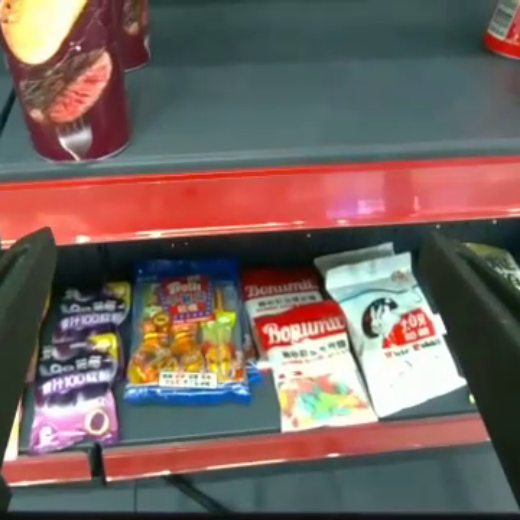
the red snack bag at (324, 399) depth value:
62.0 cm
approx. length of the red snack bag at (324, 399):
16.5 cm
the red snack bag at (324, 399) est. width:
10.9 cm
depth to the maroon can at (59, 41):
23.7 cm
measured distance the red snack bag at (324, 399) to the maroon can at (59, 41):
52.7 cm
